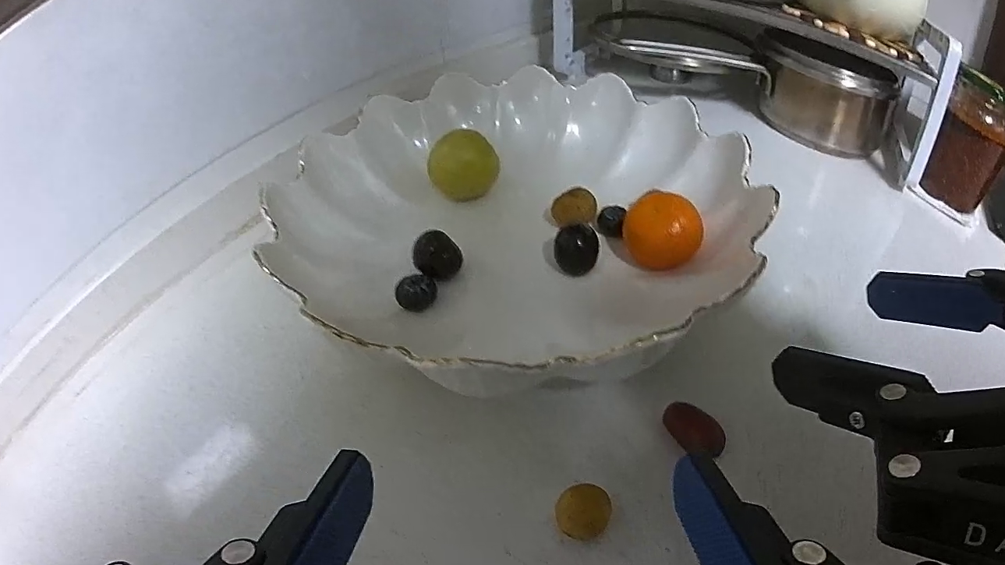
Question: Can you tell me whether the metal rack or the white scalloped bowl is closer to the camera?
Answer: The white scalloped bowl

Question: What's the minimum gripper opening that fits around the green fruit at (465, 164)?
Answer: Approx. 4.5 cm

